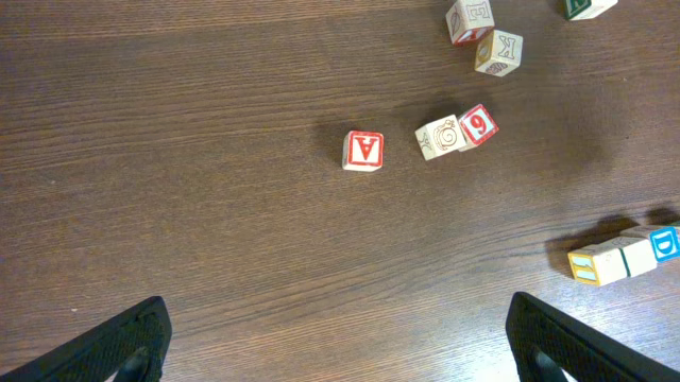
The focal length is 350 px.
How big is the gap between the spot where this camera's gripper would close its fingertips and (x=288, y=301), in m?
0.226

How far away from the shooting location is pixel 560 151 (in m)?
0.358

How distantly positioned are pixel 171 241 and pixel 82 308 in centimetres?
8.7

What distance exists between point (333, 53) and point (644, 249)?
1.165 ft

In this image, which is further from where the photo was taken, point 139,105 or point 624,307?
point 624,307

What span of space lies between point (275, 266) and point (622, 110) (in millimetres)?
402

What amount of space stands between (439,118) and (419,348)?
22.2cm

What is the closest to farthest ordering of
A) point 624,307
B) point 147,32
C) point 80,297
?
point 80,297
point 147,32
point 624,307

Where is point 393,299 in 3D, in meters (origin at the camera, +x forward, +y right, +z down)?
(0.321, 0.049, 0.101)

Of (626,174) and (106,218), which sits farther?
(626,174)

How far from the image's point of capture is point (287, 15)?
32.3 centimetres

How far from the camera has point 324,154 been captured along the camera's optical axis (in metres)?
0.320

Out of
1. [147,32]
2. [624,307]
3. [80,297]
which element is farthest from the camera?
[624,307]

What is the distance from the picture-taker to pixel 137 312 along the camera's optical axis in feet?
0.263

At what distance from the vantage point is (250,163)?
0.309m

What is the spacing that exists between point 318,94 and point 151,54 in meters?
0.151

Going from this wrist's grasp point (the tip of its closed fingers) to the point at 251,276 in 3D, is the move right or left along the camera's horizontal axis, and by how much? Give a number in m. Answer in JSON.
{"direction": "left", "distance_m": 0.078}

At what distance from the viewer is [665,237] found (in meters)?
0.335

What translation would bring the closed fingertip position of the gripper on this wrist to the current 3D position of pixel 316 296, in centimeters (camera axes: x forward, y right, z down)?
(21.6, -2.1, 6.1)

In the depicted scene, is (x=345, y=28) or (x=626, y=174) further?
(x=626, y=174)

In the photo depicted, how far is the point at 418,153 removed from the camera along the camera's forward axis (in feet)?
1.095

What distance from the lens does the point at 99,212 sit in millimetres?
288

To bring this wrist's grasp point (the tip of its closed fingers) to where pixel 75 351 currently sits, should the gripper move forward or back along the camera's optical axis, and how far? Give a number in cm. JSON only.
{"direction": "back", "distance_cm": 3.2}

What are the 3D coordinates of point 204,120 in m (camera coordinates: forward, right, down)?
(0.305, -0.121, -0.064)

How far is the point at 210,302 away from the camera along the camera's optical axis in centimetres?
29.7

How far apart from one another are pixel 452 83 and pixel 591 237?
21.7 cm

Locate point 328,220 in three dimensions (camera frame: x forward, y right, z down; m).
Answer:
(0.317, -0.011, 0.026)
